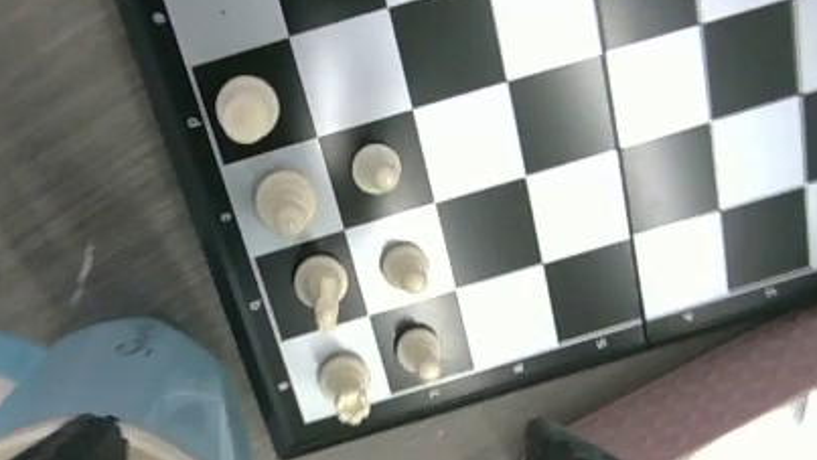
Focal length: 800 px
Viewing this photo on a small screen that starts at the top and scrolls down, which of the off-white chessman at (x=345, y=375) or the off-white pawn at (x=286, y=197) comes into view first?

the off-white pawn

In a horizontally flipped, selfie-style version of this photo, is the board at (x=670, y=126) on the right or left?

left

